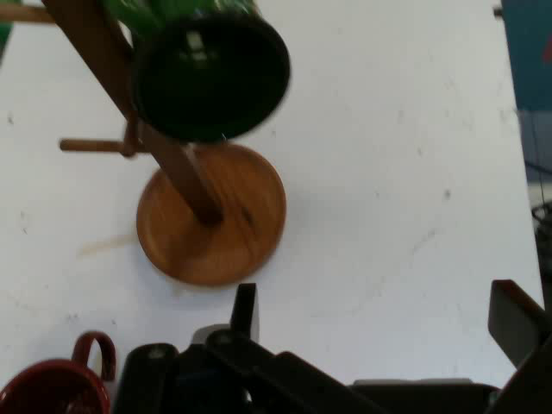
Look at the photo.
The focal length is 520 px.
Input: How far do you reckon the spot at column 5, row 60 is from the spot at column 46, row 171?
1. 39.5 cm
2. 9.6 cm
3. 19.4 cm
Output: 3. 19.4 cm
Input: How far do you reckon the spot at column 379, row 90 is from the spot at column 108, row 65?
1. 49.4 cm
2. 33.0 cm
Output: 2. 33.0 cm
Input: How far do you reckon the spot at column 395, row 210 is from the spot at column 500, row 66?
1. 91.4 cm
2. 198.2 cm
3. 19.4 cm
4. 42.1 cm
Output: 3. 19.4 cm
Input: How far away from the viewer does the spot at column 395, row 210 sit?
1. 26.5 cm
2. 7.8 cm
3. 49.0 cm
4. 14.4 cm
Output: 3. 49.0 cm
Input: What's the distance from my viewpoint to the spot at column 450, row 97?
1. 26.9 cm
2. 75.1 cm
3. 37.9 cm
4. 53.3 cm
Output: 4. 53.3 cm
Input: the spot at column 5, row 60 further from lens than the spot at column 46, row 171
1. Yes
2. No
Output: 1. Yes
